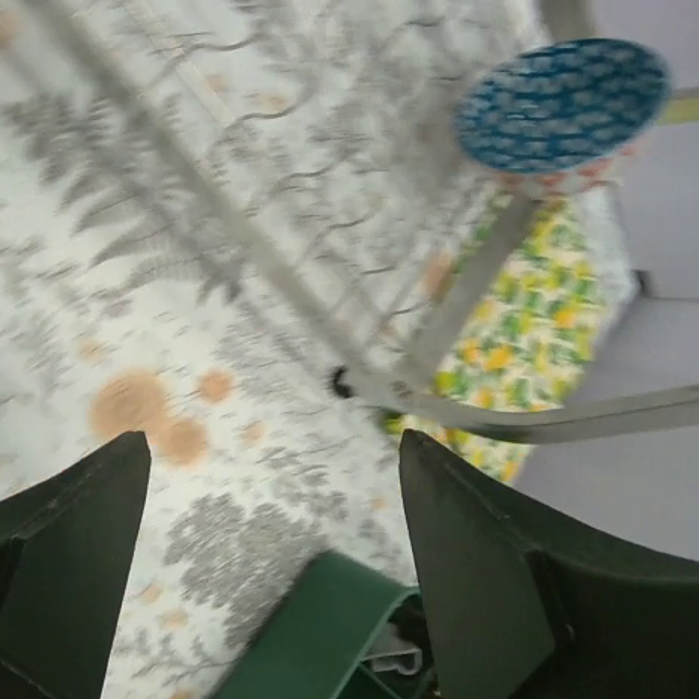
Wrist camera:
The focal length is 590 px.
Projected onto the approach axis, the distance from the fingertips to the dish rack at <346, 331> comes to 206 millimetres.
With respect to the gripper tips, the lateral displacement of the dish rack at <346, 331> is 48 millimetres right.
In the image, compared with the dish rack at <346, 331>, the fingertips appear lower.
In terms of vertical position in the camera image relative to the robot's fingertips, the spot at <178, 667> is further down.
